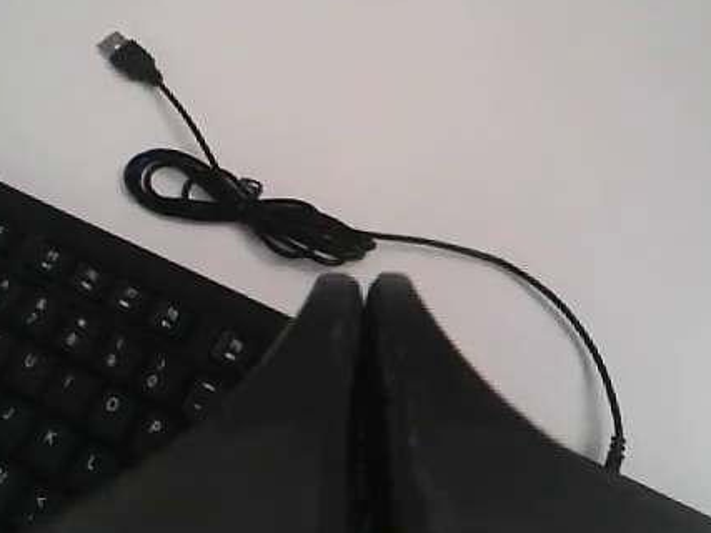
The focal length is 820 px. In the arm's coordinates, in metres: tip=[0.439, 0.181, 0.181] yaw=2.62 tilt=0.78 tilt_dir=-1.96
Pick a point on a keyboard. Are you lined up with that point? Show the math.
Keyboard: pixel (15, 353)
Going straight down, the gripper lands at: (416, 457)
Offset right in the picture ≈ -0.149 m
Offset up in the picture ≈ 0.035 m
Picture right, in the arm's axes = (cos(yaw), sin(yaw)) = (cos(2.62), sin(2.62)) = (-0.867, 0.498)
Picture up, in the arm's axes = (-sin(yaw), cos(yaw)) = (-0.498, -0.867)
Move = offset right · picture right + offset up · picture up = -0.149 · (-0.867, 0.498) + 0.035 · (-0.498, -0.867) = (0.112, -0.105) m
Goal = tip + move = (0.439, 0.181) + (0.112, -0.105) = (0.551, 0.076) m
Length of the move = √(0.112² + (-0.105)²) = 0.154 m
Lined up (within 0.02 m)? 0.154 ≥ 0.02, so no
